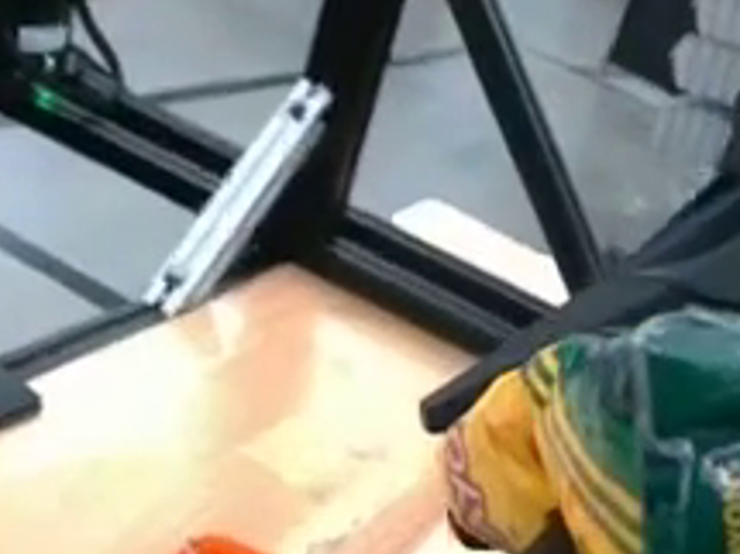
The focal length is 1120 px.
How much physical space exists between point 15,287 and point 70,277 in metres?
0.106

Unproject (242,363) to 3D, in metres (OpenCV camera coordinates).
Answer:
(-0.061, 0.044, 0.574)

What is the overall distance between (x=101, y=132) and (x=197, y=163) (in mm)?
60

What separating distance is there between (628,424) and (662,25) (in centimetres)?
395.9

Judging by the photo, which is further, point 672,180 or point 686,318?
point 672,180

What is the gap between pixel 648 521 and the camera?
72 mm

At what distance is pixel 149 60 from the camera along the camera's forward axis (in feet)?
10.495

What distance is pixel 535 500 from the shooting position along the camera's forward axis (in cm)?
11.3

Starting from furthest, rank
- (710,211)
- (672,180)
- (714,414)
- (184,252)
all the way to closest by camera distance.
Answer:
(672,180) → (184,252) → (710,211) → (714,414)

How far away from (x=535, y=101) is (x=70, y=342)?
262 millimetres

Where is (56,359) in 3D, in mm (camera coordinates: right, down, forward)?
(-139, 39, 534)

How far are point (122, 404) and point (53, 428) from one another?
0.036 meters

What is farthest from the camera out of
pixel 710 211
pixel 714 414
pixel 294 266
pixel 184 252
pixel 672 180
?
pixel 672 180

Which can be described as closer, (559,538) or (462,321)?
(559,538)

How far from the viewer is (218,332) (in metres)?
0.592

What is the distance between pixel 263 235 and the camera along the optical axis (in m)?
0.674

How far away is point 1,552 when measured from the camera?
418mm

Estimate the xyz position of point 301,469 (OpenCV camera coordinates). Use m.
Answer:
(-0.029, 0.086, 0.505)

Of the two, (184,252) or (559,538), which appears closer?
(559,538)

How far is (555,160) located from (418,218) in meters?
0.201

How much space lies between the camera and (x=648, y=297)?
14.0 centimetres

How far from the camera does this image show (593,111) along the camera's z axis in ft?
13.172

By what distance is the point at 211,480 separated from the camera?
483 millimetres
